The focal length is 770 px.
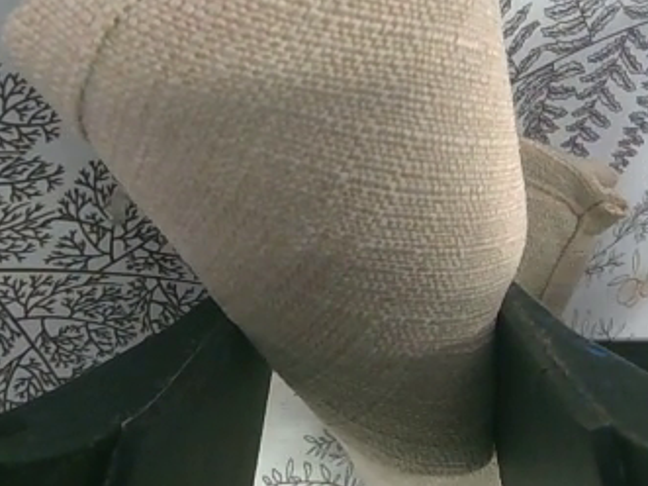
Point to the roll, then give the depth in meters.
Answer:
(298, 71), 0.086 meters

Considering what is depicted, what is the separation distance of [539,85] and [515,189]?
0.059 metres

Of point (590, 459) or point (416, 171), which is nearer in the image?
point (590, 459)

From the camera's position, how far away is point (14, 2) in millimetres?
106

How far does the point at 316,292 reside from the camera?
0.107 metres

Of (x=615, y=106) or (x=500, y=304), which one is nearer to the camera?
(x=500, y=304)

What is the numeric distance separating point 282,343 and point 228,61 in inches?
1.85

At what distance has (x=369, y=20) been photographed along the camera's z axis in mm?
86

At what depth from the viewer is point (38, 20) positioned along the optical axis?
9.0 centimetres

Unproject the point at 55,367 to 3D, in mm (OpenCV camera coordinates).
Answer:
(-47, 22, 140)

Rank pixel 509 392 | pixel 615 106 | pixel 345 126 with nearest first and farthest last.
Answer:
1. pixel 345 126
2. pixel 509 392
3. pixel 615 106

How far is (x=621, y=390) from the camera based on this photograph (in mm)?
86

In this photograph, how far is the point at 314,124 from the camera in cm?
9.1

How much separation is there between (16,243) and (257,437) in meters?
0.051

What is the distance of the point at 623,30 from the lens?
0.168 meters

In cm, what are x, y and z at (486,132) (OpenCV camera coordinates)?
(2.2, -1.5, 10.3)

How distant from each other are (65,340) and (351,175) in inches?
2.72

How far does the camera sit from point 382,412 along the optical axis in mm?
124
